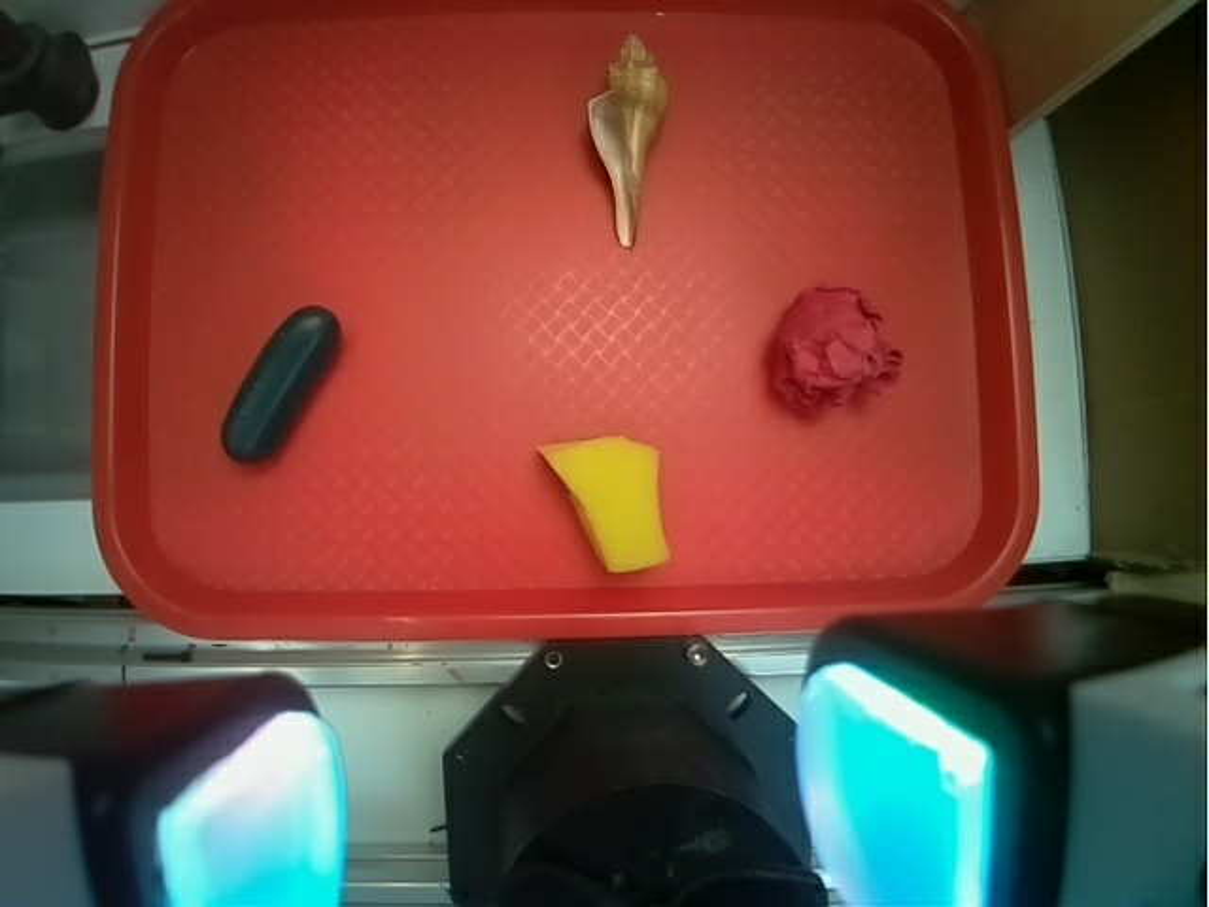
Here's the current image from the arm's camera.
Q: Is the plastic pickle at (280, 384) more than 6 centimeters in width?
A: No
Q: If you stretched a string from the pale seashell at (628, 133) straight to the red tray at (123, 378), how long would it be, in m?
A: Somewhere around 0.252 meters.
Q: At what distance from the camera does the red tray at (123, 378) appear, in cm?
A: It's 26.8 centimeters away.
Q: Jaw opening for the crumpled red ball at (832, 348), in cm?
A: Approximately 4.8 centimeters.
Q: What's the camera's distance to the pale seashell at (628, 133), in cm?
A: I'd estimate 27.4 centimeters.
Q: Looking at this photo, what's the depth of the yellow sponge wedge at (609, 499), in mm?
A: Somewhere near 250 millimeters.
